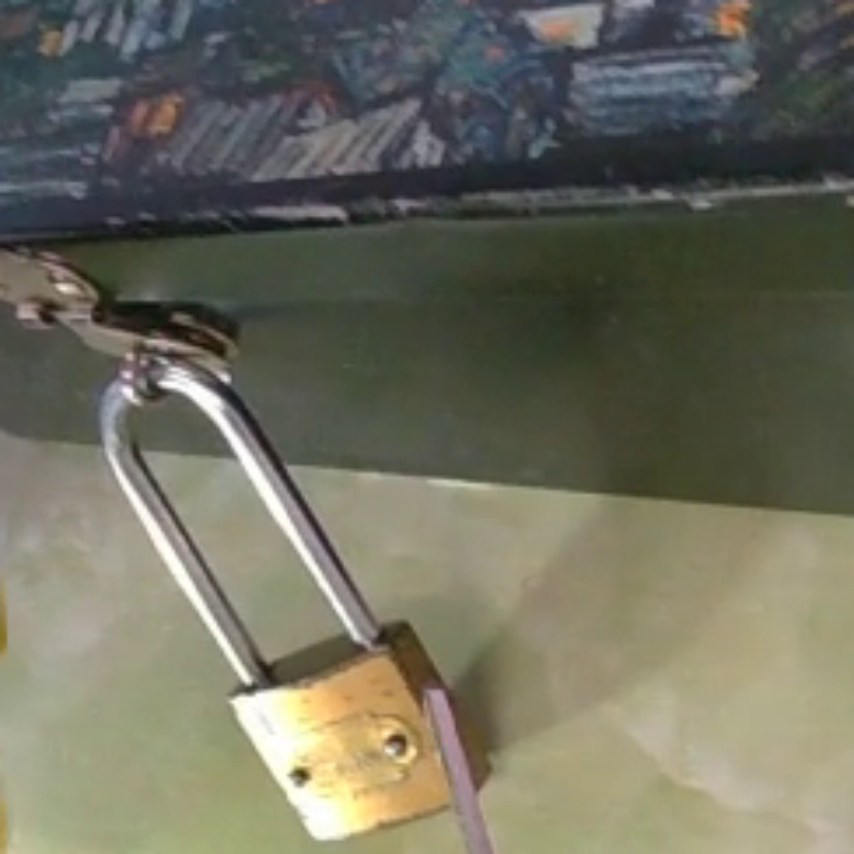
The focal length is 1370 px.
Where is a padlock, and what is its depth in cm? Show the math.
Position in the image: (337, 719)
Edges: (123, 361), (416, 818)
Span in the image = sqrt((416 - 123)**2 + (818 - 361)**2) = 543 px
Real span ~ 7.4 cm
Depth = focal length * real span / span in the image = 1370 * 7.4 / 543 = 18.7 cm
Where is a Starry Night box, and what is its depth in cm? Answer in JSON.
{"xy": [670, 61], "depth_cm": 10.9}
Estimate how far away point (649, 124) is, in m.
0.107
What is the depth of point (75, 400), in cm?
23.7
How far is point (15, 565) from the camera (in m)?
0.276
